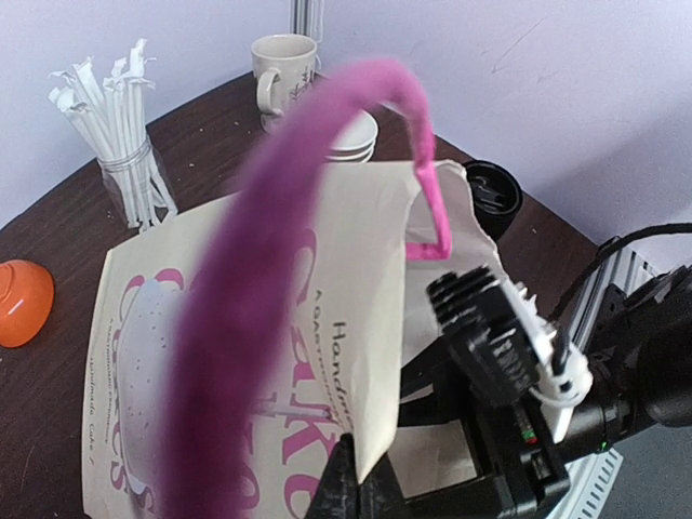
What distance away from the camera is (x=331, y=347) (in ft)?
0.316

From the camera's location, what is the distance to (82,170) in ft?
1.502

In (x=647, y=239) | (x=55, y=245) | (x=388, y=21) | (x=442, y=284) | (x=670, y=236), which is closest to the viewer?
(x=442, y=284)

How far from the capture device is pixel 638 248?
1.636 ft

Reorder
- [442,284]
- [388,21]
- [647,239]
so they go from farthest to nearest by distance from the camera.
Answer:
[388,21]
[647,239]
[442,284]

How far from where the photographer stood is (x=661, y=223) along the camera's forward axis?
434 millimetres

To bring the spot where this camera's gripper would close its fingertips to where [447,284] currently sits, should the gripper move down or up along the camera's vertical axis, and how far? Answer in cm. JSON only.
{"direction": "up", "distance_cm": 4.7}

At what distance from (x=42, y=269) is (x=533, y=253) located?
65.5 centimetres

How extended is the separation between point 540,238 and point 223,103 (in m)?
0.567

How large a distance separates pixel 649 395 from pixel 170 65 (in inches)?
28.13

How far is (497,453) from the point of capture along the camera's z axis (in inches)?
5.31

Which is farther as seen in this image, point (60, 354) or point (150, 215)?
point (150, 215)

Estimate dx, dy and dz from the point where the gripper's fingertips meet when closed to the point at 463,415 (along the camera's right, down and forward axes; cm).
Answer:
(6.4, 3.6, 11.0)

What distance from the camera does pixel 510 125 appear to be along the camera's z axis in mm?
530

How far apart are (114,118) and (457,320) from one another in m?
0.327

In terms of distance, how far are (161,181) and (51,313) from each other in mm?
216

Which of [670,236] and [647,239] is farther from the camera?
[647,239]

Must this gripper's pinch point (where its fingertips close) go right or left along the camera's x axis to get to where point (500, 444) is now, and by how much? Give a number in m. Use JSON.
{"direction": "right", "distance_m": 0.062}

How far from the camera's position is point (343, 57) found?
0.663m

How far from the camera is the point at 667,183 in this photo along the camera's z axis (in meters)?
0.393

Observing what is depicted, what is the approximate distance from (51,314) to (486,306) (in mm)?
469

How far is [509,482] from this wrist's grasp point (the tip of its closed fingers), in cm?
7.8

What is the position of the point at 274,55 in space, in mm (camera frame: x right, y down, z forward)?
(-119, -310, 454)

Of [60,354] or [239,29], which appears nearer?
[60,354]

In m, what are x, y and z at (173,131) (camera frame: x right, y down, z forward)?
(-0.301, -0.228, 0.517)

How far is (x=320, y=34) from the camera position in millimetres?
656

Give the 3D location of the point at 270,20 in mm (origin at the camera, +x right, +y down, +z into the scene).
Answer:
(-169, -494, 588)
